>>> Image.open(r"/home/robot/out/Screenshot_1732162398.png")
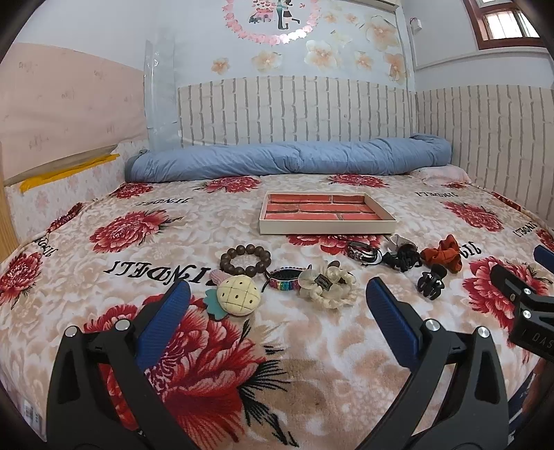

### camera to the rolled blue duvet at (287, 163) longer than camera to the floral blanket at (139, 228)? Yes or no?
yes

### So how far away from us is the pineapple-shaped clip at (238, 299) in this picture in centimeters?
25.6 cm

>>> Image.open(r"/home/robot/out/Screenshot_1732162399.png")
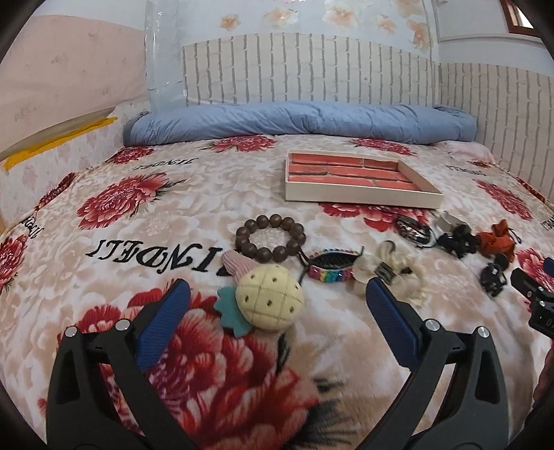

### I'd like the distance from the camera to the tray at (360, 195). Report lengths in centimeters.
35.8 cm

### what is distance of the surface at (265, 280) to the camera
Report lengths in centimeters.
17.7 cm

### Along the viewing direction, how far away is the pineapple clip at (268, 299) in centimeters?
16.5 cm

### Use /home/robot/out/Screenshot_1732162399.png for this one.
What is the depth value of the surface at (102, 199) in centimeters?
42.6 cm

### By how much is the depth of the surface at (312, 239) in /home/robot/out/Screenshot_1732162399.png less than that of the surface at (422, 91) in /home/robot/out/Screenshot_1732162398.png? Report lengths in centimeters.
87.4 cm

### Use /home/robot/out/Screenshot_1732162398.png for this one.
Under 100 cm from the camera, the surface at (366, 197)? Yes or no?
yes

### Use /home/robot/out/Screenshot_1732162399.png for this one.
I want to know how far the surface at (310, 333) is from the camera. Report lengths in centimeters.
16.8 cm

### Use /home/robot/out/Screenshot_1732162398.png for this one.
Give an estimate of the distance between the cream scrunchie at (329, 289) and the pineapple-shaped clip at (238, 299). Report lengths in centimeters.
13.3 cm

